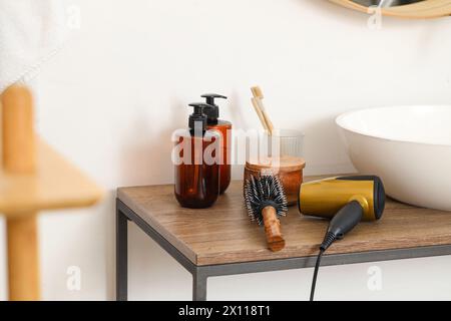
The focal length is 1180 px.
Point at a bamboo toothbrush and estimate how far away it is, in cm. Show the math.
Position in the image: (262, 107)
Edge pixels: (254, 86), (272, 133)
Size in pixels = √((272 - 254)² + (133 - 86)²) = 50 px
Real size ≈ 9.6 cm
Depth = focal length · real size / size in pixels = 1180 · 9.6 / 50 = 226.6 cm
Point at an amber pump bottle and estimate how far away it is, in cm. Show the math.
Position in the image: (196, 163)
Edge pixels: (196, 208), (199, 102)
Size in pixels = √((199 - 196)² + (208 - 102)²) = 106 px
Real size ≈ 18.6 cm
Depth = focal length · real size / size in pixels = 1180 · 18.6 / 106 = 207.1 cm
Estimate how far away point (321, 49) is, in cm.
239.3
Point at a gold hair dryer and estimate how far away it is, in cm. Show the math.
Position in the image: (343, 196)
Edge pixels: (299, 198), (384, 195)
Size in pixels = √((384 - 299)² + (198 - 195)²) = 85 px
Real size ≈ 14.8 cm
Depth = focal length · real size / size in pixels = 1180 · 14.8 / 85 = 205.5 cm
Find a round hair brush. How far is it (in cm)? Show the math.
Position in the image: (267, 207)
Edge pixels: (260, 178), (278, 250)
Size in pixels = √((278 - 260)² + (250 - 178)²) = 74 px
Real size ≈ 12.7 cm
Depth = focal length · real size / size in pixels = 1180 · 12.7 / 74 = 202.5 cm
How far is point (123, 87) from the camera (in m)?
2.245
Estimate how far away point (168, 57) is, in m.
2.264
